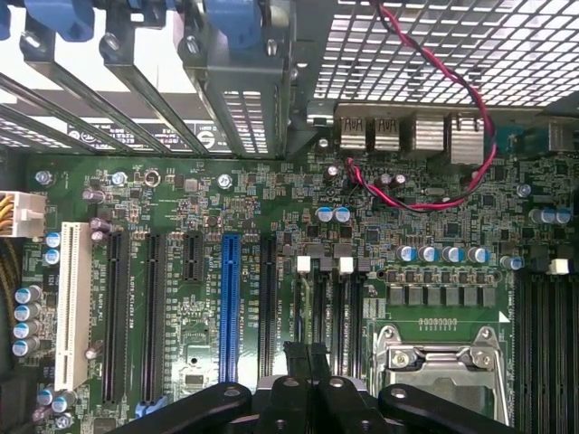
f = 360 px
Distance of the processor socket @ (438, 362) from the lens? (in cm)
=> Its depth is about 19.4 centimeters.
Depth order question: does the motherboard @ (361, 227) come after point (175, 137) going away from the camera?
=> Yes
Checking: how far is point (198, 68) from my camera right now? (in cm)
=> It's about 9.4 centimeters away.
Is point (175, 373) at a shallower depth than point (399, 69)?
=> No
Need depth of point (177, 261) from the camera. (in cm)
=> Maybe 19.9 centimeters.
